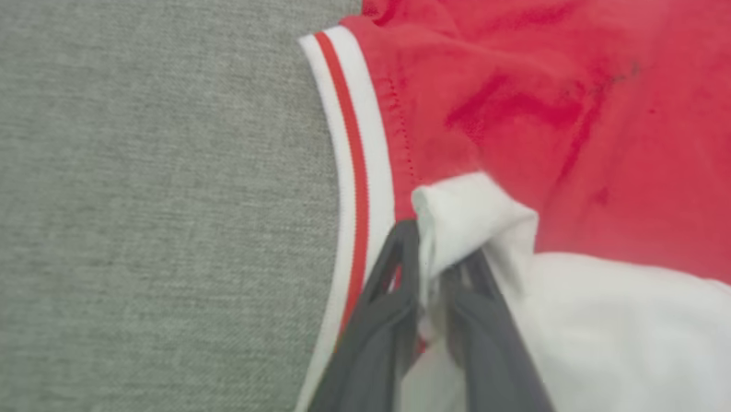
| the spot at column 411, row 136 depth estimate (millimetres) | 134 |
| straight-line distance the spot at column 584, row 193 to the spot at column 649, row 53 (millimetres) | 73 |
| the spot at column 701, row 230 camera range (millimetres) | 131 |
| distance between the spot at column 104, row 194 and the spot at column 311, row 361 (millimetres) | 69 |
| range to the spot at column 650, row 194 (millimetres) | 136 |
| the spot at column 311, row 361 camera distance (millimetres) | 114 |
